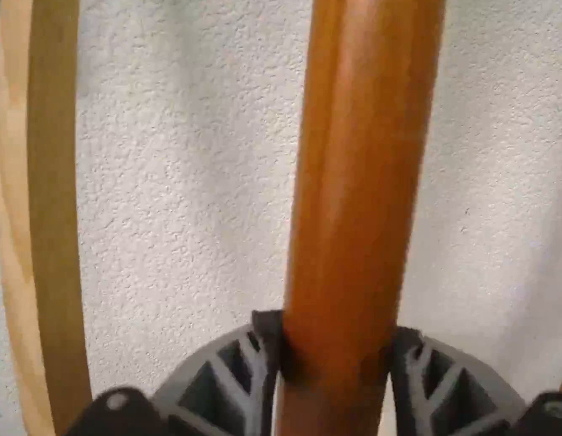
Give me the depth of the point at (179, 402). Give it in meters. 0.088
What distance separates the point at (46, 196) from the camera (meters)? 0.134
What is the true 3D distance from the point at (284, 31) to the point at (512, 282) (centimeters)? 27.4
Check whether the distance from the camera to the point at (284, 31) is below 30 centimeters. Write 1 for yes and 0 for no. 1
